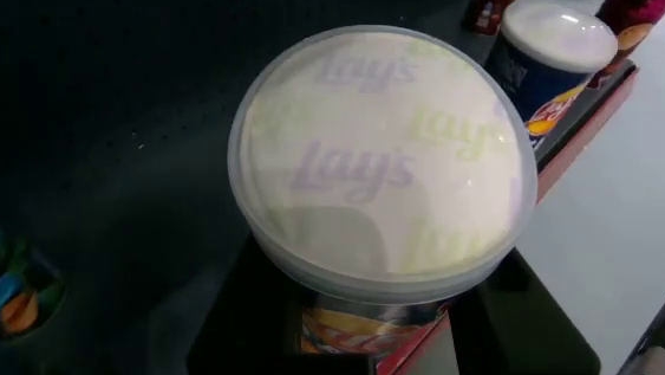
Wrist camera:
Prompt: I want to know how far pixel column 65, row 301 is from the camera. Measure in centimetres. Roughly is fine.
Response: 31

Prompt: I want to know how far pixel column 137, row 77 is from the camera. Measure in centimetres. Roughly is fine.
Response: 35

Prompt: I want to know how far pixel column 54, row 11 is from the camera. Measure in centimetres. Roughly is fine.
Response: 27

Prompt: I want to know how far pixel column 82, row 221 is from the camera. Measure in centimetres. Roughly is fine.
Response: 35

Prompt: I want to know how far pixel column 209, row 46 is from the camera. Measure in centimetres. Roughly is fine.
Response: 38

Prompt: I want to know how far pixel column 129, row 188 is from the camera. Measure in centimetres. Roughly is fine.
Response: 38

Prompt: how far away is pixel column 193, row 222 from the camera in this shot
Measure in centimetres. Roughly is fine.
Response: 36

